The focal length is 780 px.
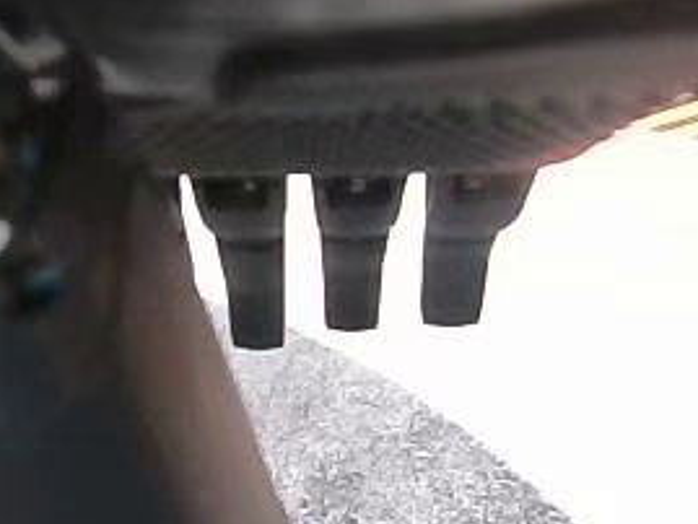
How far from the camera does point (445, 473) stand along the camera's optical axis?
1.774 ft

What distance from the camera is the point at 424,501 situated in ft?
1.740

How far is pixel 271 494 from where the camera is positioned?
0.208 feet

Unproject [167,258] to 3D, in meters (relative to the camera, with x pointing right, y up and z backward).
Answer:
(-0.013, 0.000, -0.054)

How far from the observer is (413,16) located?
5.3 centimetres

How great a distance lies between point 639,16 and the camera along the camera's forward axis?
0.057 m

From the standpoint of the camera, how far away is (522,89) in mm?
60

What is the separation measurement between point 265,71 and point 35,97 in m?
0.015

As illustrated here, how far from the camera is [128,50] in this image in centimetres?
5.1

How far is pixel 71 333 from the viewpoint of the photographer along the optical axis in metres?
0.044

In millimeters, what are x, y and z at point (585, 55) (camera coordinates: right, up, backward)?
(16, 14, -58)

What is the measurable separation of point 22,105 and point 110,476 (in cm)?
2.3

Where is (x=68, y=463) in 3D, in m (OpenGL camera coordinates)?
(-0.017, -0.012, -0.044)

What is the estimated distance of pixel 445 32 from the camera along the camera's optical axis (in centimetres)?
5.4
